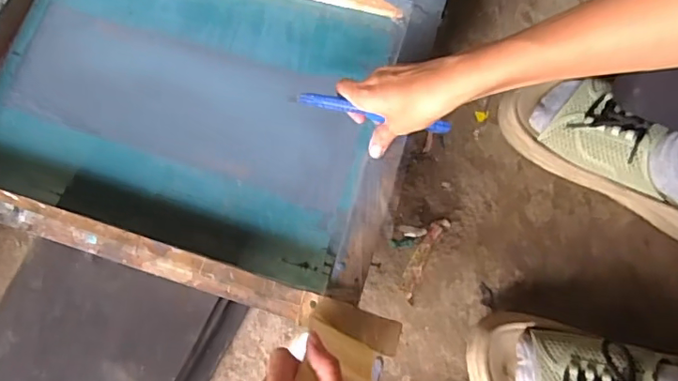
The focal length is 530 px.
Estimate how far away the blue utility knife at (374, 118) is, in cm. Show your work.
Opposite edges: (298, 96), (449, 131)
Physical span parallel to the image plane ≈ 13.9 cm
Span in the image = √((449 − 298)² + (131 − 96)²) = 155 px
Depth = focal length × physical span / span in the image = 530 × 13.9 / 155 = 47.5 cm
